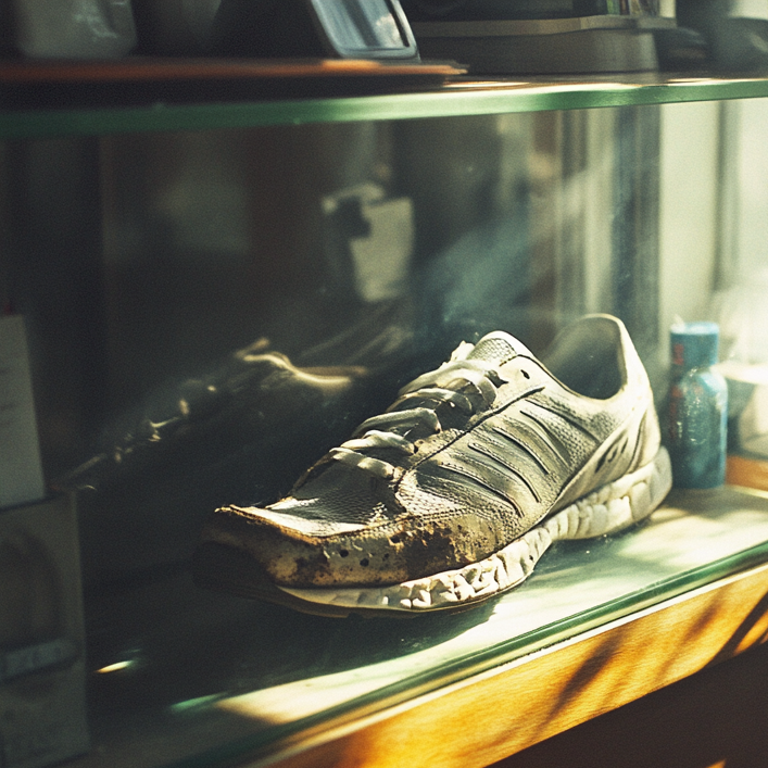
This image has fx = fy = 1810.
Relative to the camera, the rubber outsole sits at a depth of 101 cm.
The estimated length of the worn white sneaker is 27 cm.
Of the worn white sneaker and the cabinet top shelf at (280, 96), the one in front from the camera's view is the cabinet top shelf.
